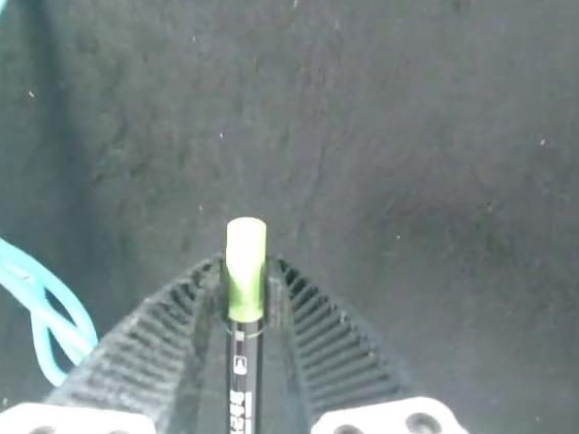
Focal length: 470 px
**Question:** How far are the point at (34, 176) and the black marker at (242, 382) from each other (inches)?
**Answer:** distance from the point at (34, 176) to the black marker at (242, 382) is roughly 5.7 inches

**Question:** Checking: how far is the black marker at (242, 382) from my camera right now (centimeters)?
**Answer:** Seen from the camera, the black marker at (242, 382) lies at a depth of 12.7 centimeters.

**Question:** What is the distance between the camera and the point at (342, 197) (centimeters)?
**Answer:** The point at (342, 197) appears at a camera distance of 20.7 centimeters.

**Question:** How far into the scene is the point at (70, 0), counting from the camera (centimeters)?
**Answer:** The point at (70, 0) lies at roughly 20.9 centimeters from the camera.

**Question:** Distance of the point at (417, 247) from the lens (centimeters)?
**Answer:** The point at (417, 247) lies at roughly 20.6 centimeters from the camera.

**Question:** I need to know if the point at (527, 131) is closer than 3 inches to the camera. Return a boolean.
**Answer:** False

